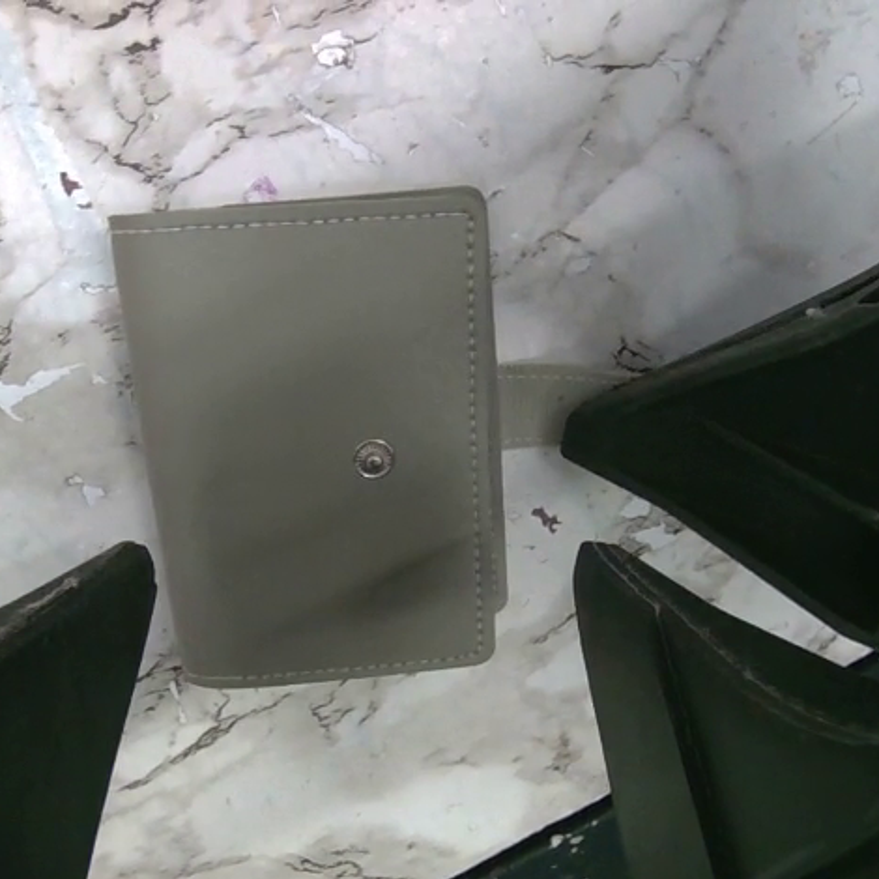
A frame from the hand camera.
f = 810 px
To bring the tool in line with the narrow strap at <532, 403>, nudge it right.
Measured from the fingertips, the small metal snap stud at <369, 457> is 3.0 cm away.
